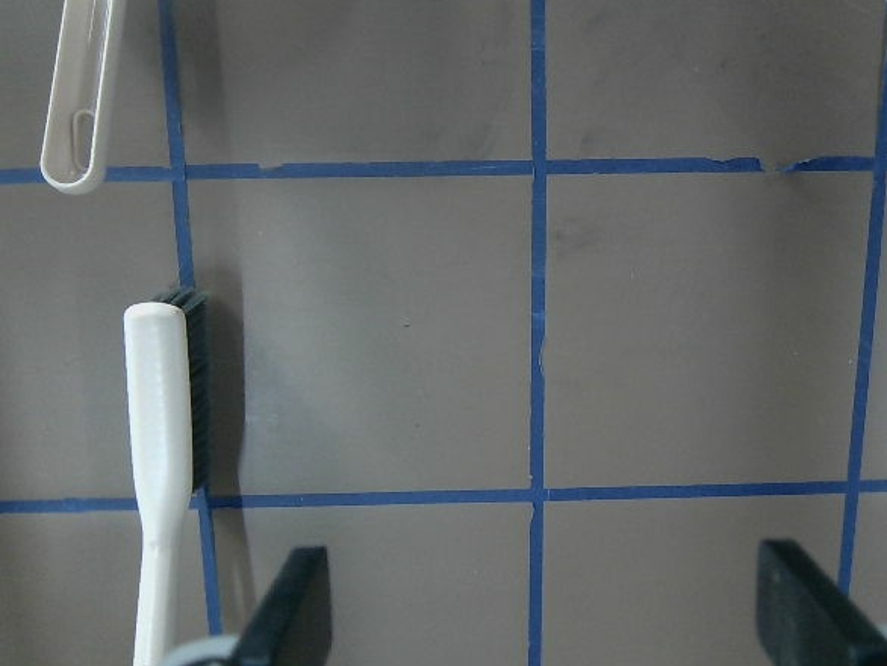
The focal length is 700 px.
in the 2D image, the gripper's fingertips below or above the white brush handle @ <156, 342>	below
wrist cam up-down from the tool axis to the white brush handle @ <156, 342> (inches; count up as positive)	0.3
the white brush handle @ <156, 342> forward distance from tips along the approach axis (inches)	11.0
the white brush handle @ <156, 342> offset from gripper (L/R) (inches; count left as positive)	8.6
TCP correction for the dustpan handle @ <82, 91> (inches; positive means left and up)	[9.7, 6.2]
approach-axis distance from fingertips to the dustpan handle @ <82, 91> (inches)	10.2
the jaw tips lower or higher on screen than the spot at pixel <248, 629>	higher
